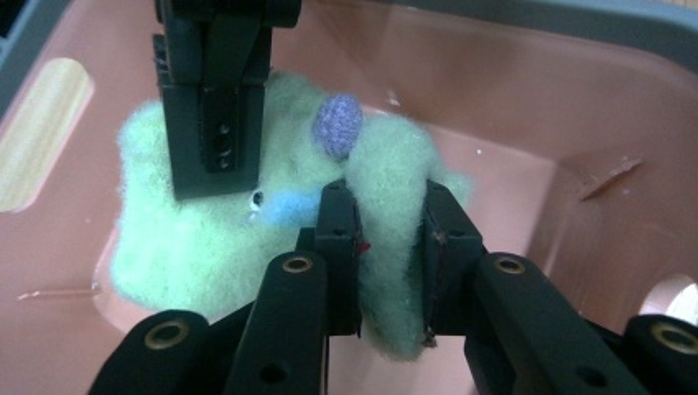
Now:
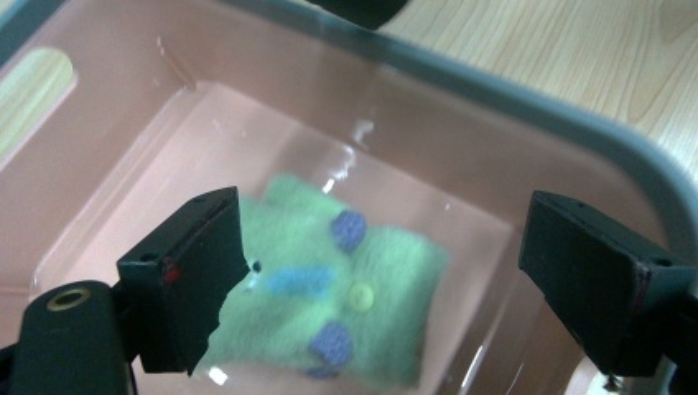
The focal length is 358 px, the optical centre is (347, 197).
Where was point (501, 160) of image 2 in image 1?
[529, 85]
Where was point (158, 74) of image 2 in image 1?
hidden
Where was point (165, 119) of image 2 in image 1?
hidden
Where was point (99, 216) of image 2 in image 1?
hidden
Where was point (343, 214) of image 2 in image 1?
moved
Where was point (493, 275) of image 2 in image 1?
[538, 216]
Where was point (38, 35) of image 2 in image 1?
[47, 48]
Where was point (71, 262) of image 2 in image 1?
hidden
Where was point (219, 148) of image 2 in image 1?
hidden
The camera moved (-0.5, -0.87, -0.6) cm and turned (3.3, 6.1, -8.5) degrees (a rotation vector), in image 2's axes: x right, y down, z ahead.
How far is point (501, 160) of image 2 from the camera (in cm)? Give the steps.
Match in image 1: (529, 85)
Lens distortion: small
Without the rotation = (529, 85) rotated by (-3.3, -6.1, 8.5) degrees = (493, 135)
Shift in y = 135 - 160 = -25 px
Pixels from centre = 135 - 197 = -62 px
Depth = (focal length * move down - pixels from centre * move ahead) / shift = (358 * (-0.87) - (-62) * (-0.6)) / (-25) = (-311.46 - 37.2) / (-25) = -348.66 / (-25) = 13.9 cm
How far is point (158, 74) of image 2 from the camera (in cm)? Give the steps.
Match in image 1: hidden, so can't triangulate
Depth: about 22.0 cm
